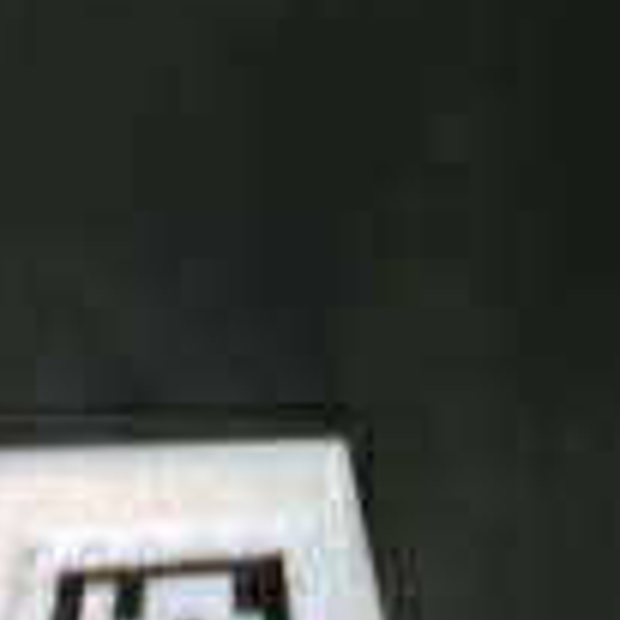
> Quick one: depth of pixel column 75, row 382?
4.1 in
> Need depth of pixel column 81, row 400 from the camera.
4.1 in
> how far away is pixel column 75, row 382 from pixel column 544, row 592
2.2 in
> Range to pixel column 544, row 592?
4.5 in
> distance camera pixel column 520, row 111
4.1 in
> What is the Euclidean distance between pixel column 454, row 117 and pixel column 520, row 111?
0.3 in
